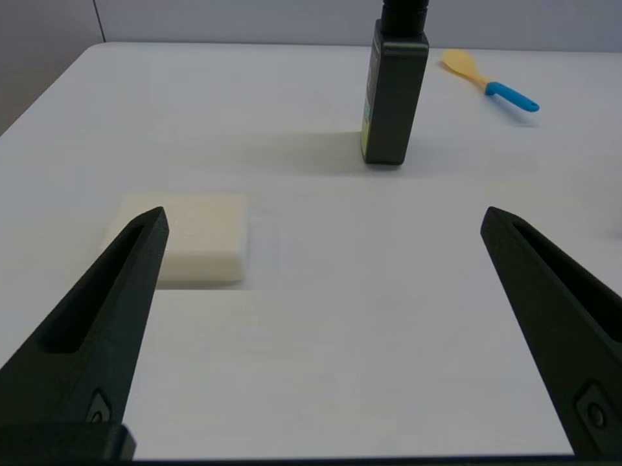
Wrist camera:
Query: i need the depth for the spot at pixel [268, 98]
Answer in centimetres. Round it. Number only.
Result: 46
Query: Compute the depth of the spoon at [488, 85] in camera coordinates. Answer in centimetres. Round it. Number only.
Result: 47
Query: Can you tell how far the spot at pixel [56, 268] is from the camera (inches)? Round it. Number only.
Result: 10
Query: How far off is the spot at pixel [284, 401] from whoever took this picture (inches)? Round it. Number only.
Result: 8
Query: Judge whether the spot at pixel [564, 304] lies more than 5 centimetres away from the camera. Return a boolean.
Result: true
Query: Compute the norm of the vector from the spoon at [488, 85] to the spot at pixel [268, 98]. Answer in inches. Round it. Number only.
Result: 10
